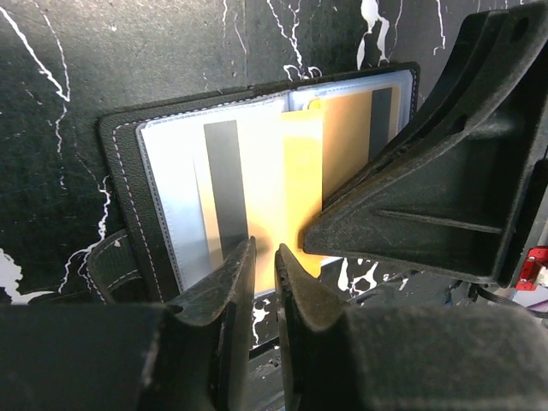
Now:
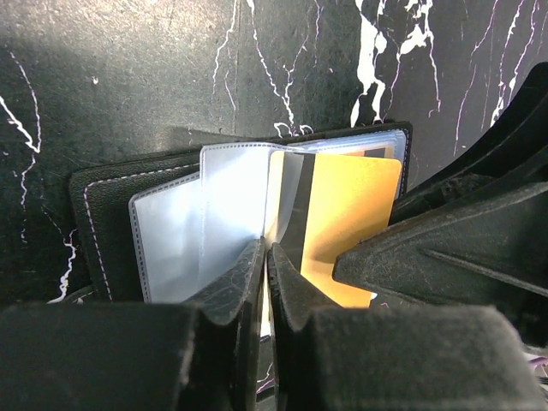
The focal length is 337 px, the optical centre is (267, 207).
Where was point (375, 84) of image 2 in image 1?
[379, 21]
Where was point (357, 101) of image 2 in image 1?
[362, 40]
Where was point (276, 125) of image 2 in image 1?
[285, 67]
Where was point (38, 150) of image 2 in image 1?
[68, 99]
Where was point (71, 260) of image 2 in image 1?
[106, 206]
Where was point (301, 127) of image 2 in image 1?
[310, 68]
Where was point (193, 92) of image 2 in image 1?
[205, 37]
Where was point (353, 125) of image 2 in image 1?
[359, 66]
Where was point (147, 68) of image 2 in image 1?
[161, 13]
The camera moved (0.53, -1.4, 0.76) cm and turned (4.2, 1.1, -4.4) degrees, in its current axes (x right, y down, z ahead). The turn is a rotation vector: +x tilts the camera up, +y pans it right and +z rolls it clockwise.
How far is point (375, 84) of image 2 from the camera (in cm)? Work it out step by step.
Match in image 1: (379, 21)
Lens distortion: small
Without the rotation = (379, 21) rotated by (-4.2, -1.1, 4.4) degrees = (380, 61)
Shift in y = 61 - 84 = -23 px
Pixels from centre = 61 - 207 = -146 px
Depth = (focal length * move down - pixels from centre * move ahead) / shift = (337 * (-1.4) - (-146) * 0.76) / (-23) = (-471.8 - (-110.96)) / (-23) = -360.84 / (-23) = 15.7 cm
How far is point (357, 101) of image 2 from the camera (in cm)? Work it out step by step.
Match in image 1: (362, 40)
Lens distortion: small
Without the rotation = (362, 40) rotated by (-4.2, -1.1, 4.4) degrees = (363, 78)
Shift in y = 78 - 101 = -23 px
Pixels from centre = 78 - 207 = -129 px
Depth = (focal length * move down - pixels from centre * move ahead) / shift = (337 * (-1.4) - (-129) * 0.76) / (-23) = (-471.8 - (-98.04)) / (-23) = -373.76 / (-23) = 16.3 cm
